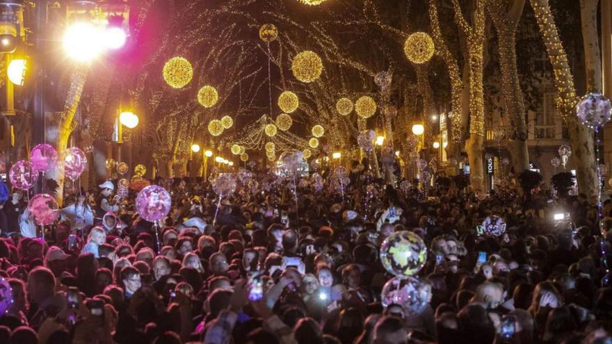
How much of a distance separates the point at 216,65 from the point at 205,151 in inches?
942

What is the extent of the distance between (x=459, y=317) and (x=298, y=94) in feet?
173

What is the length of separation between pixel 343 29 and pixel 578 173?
57.4 feet

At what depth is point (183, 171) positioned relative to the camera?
46594 millimetres

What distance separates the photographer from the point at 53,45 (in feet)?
39.0

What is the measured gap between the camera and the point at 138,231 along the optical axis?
1208 centimetres

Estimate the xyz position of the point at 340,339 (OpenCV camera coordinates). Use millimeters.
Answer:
(270, 1314, 5793)

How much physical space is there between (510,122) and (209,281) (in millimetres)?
17173

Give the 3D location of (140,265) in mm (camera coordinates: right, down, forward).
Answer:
(-1826, 1026, 8133)

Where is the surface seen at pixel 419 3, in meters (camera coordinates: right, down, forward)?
(4.34, -6.47, 28.41)

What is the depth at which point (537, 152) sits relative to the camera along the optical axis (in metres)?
45.8

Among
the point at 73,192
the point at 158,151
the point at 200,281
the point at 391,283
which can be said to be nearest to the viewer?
the point at 391,283

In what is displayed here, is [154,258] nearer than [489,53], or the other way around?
[154,258]

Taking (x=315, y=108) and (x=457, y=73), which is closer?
(x=457, y=73)

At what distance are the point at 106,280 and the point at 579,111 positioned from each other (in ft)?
25.5

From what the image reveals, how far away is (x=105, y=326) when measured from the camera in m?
5.70

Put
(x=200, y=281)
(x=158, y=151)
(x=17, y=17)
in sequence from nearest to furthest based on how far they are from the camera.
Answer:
1. (x=200, y=281)
2. (x=17, y=17)
3. (x=158, y=151)

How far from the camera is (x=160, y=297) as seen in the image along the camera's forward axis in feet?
23.0

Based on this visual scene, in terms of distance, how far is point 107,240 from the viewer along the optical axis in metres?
11.0

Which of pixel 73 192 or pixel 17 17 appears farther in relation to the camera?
pixel 73 192

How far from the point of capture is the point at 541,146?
149 ft

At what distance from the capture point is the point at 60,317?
6.04 meters

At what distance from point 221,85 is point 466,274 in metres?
34.6
